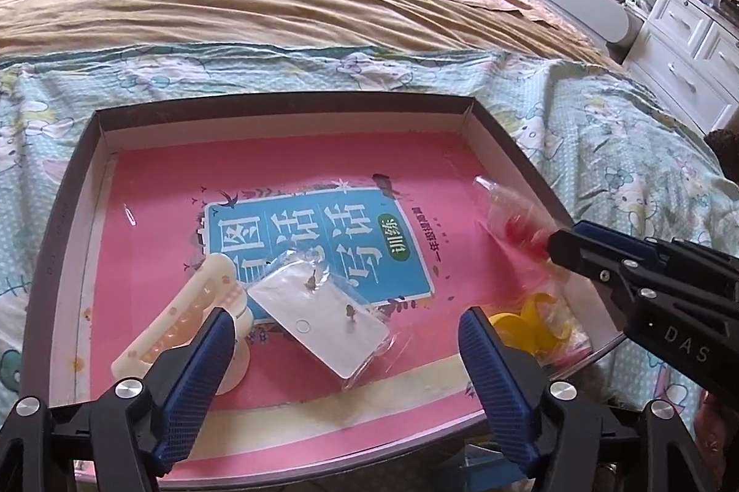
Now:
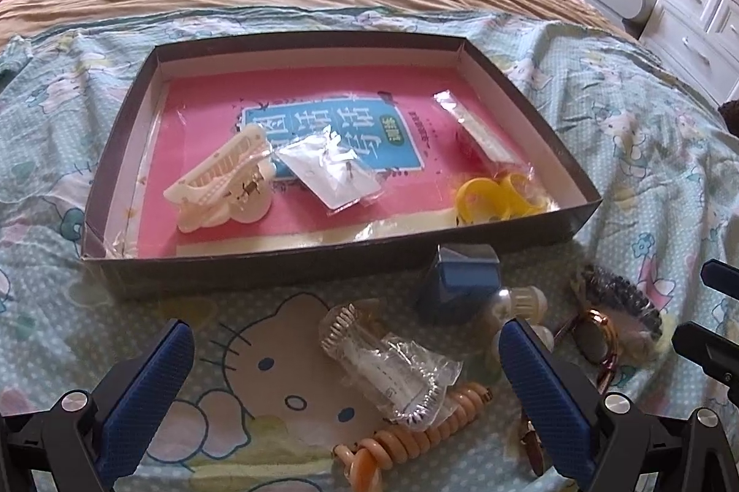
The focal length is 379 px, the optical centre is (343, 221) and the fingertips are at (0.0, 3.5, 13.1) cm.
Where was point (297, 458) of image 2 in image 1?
out of view
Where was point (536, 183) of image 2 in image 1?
[560, 303]
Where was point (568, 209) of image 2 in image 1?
[601, 347]
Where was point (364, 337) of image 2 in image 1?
out of view
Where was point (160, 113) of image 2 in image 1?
[104, 205]
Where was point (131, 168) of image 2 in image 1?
[71, 298]
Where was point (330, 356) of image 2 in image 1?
out of view
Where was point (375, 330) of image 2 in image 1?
out of view
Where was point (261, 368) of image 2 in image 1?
out of view
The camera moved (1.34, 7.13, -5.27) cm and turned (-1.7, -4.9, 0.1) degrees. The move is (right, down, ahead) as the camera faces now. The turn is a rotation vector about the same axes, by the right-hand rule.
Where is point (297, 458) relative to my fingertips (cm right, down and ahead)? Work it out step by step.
In image 1: out of view, so can't triangulate
Estimated depth ≈ 13.9 cm
Right of the camera ≈ -2.0 cm
Down from the camera ≈ 10.2 cm
Offset = (right, down, depth) - fingertips = (-2.0, 10.2, 13.9) - (0.0, 3.5, 13.1) = (-2.0, 6.7, 0.8) cm
Would the fingertips close on that exact spot? no
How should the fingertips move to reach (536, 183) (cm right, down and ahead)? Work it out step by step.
In image 1: (560, 303)
Lens distortion: too large to triangulate
Estimated depth ≈ 23.5 cm
Right of the camera ≈ 13.2 cm
Down from the camera ≈ -2.6 cm
Offset = (right, down, depth) - fingertips = (13.2, -2.6, 23.5) - (0.0, 3.5, 13.1) = (13.2, -6.1, 10.4) cm
Would the fingertips close on that exact spot? no
